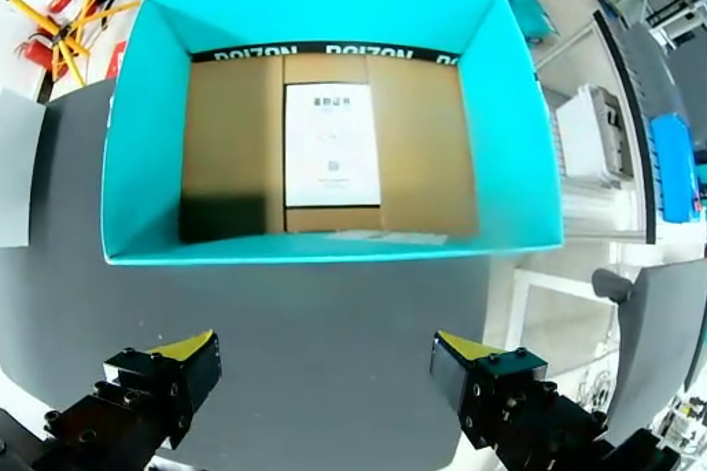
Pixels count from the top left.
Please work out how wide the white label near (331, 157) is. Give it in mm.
~111 mm
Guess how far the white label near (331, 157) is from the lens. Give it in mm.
~347 mm
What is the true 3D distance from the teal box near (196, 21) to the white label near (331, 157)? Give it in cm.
~24.9 cm
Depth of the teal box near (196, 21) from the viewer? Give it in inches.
~9.9 in
